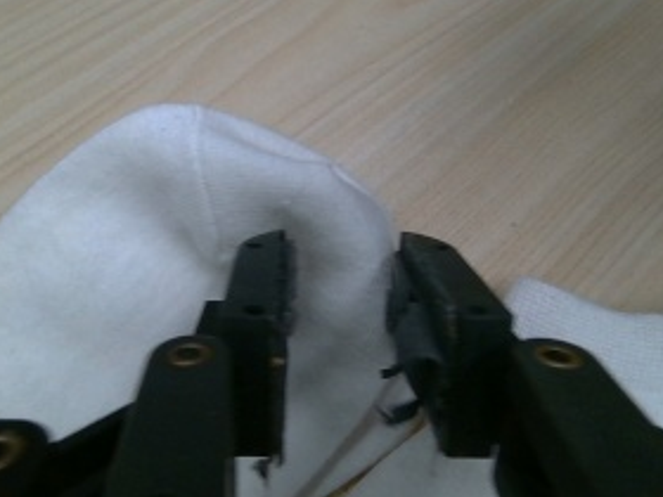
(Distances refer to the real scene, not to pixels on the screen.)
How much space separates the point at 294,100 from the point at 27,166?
7.9 centimetres

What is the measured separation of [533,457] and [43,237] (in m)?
0.086

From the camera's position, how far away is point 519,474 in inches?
2.67

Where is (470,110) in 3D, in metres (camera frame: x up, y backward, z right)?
(0.041, -0.155, 0.041)

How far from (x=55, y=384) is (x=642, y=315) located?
0.119 m

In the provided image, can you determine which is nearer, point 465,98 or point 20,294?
point 20,294

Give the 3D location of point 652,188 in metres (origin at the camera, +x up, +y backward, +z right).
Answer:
(0.016, -0.144, 0.087)

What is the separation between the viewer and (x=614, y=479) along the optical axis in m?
0.050

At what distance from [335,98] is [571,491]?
12.6cm

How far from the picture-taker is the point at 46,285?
8.9cm

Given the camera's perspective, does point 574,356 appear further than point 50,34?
No

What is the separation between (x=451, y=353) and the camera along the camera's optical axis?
72mm

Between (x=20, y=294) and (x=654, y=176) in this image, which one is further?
(x=654, y=176)

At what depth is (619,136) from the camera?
152 millimetres

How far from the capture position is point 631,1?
0.180 m

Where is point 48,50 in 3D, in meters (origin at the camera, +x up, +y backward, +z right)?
(0.064, -0.160, -0.091)

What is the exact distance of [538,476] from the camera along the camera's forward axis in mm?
65

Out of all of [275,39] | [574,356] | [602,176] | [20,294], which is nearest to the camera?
[574,356]

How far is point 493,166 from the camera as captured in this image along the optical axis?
145mm

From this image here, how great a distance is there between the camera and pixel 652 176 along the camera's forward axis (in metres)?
0.146

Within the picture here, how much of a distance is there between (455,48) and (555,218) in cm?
6.6

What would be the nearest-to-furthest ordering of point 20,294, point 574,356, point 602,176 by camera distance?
point 574,356 < point 20,294 < point 602,176

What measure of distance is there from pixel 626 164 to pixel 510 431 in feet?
0.353
